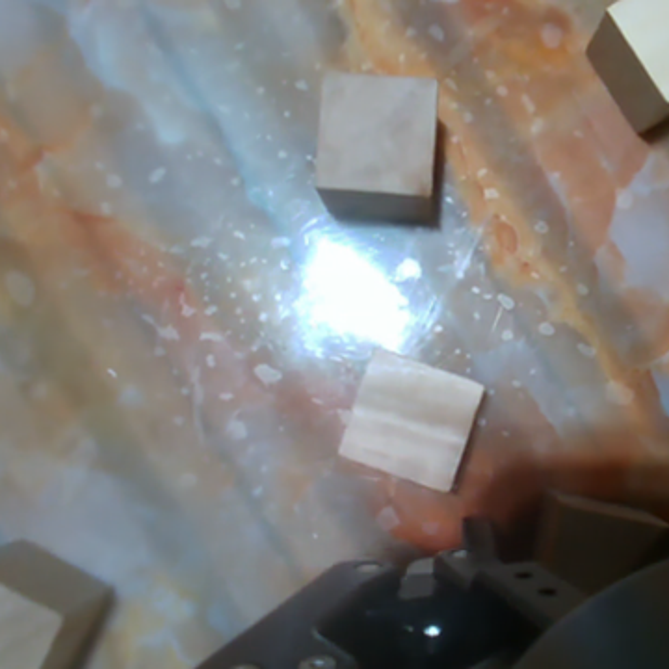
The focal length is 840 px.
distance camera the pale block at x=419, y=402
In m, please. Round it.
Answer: Around 0.21 m.
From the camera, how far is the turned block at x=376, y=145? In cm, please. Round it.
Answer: Around 21 cm.
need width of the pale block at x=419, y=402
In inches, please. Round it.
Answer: Around 1 in.
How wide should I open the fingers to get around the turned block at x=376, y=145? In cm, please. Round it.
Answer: Around 3 cm.
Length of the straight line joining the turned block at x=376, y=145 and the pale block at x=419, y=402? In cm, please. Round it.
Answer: Around 7 cm.
